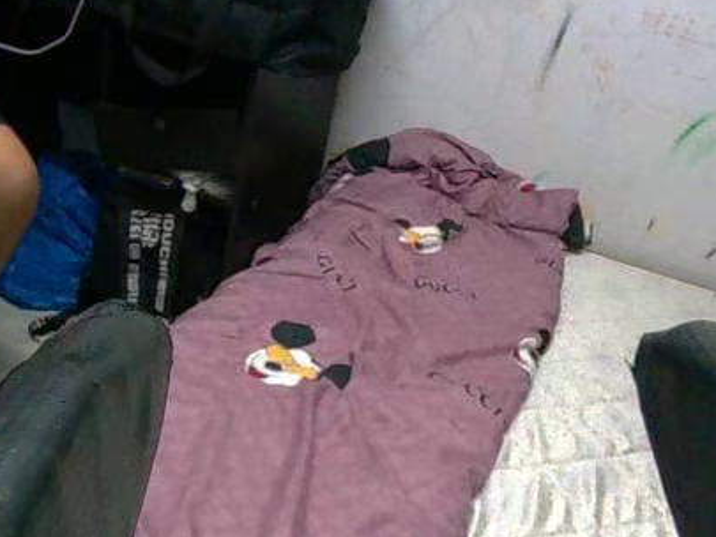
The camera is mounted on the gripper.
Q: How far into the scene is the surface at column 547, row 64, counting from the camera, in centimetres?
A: 135
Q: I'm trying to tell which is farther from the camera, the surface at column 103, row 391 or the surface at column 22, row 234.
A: surface at column 22, row 234
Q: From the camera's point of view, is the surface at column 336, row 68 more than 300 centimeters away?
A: no
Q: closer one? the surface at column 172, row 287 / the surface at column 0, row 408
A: surface at column 0, row 408
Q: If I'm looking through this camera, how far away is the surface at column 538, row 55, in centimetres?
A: 135
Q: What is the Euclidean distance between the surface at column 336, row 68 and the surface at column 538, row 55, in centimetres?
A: 39
